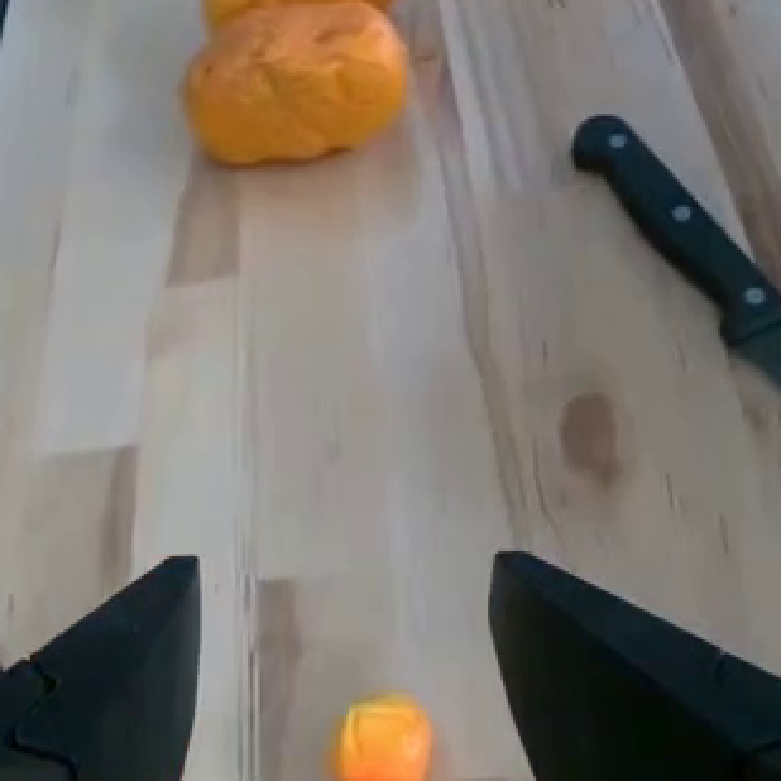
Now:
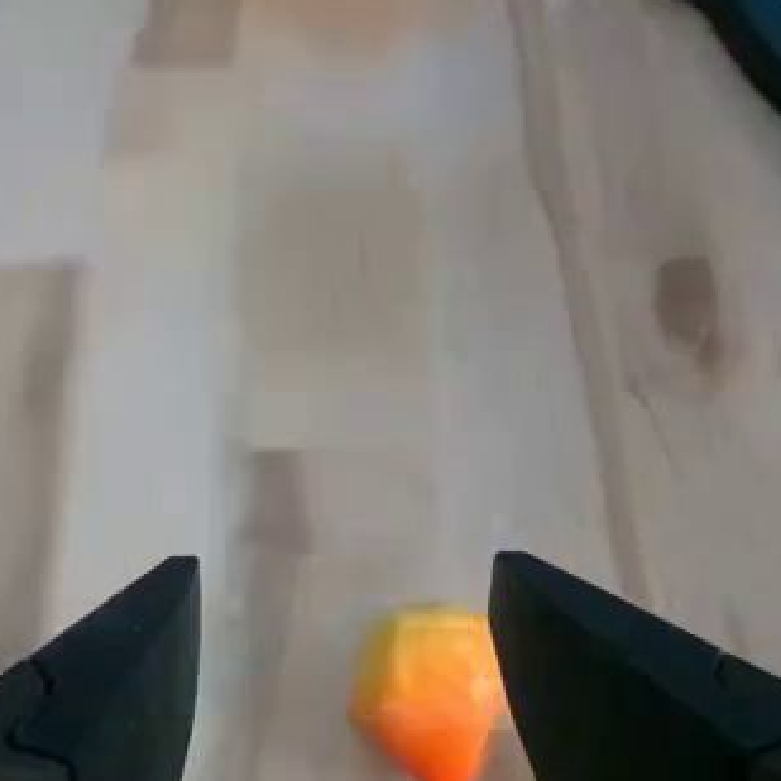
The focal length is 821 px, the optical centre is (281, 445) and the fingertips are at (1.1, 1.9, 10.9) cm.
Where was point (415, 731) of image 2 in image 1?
out of view
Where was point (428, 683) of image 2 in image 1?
[371, 753]
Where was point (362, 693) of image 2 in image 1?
[338, 761]
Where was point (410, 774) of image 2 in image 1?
out of view
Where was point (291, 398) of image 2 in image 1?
[289, 539]
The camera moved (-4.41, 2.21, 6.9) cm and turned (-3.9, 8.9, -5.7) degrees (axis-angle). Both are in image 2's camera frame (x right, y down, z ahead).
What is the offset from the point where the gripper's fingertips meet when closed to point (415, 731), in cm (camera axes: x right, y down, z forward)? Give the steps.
Match in image 1: out of view, so can't triangulate
Depth ≈ 14.6 cm
Right of the camera = (x - centre x) × depth / focal length = (415 - 281) × 14.6 / 821 = 2.4 cm
Down from the camera = (y - centre y) × depth / focal length = (731 - 445) × 14.6 / 821 = 5.1 cm
From the fingertips = (right, down, depth) - fingertips = (2.4, 5.1, 14.6) - (1.1, 1.9, 10.9) = (1.3, 3.2, 3.7) cm
Is that point where the fingertips would close? no
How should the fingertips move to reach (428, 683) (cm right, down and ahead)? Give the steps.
Match in image 1: (371, 753)
Lens distortion: small
Without the rotation = (371, 753) rotated by (3.9, -8.9, 5.7) degrees = (215, 691)
Shift in x = 215 - 428 = -213 px
Pixels from centre = 215 - 281 = -66 px
Depth = (focal length × move right - pixels from centre × move ahead) / shift = (821 × (-4.41) - (-66) × 6.9) / (-213) = (-3620.61 - (-455.4)) / (-213) = -3165.21 / (-213) = 14.9 cm
Right of the camera = (x - centre x) × depth / focal length = (428 - 281) × 14.9 / 821 = 2.7 cm
Down from the camera = (y - centre y) × depth / focal length = (683 - 445) × 14.9 / 821 = 4.3 cm
From the fingertips = (right, down, depth) - fingertips = (2.7, 4.3, 14.9) - (1.1, 1.9, 10.9) = (1.6, 2.4, 4.0) cm
Is that point where the fingertips would close? no
